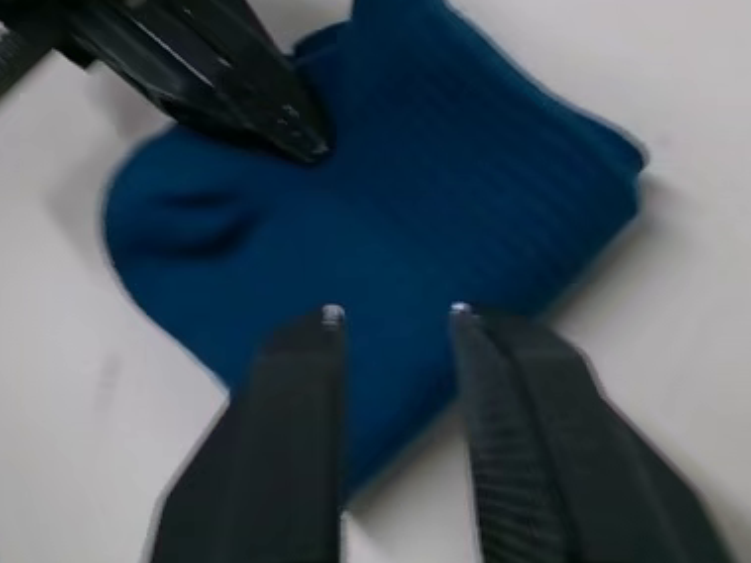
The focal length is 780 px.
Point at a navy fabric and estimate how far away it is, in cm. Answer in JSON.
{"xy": [466, 187], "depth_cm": 15.2}
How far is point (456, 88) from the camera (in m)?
0.160
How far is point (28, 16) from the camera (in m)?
0.196
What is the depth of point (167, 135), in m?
0.189
